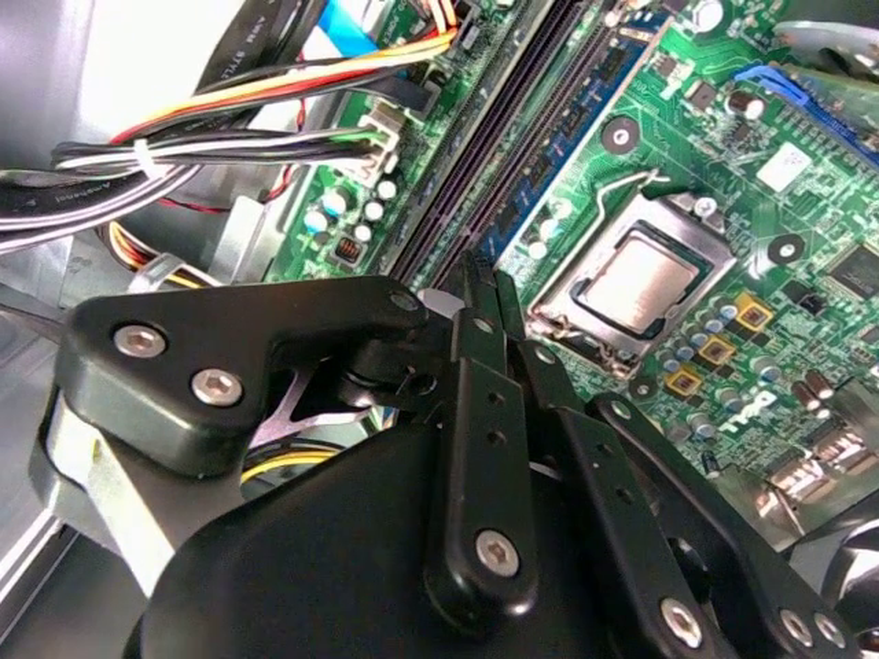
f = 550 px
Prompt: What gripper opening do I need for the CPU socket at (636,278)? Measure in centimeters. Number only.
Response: 6.5

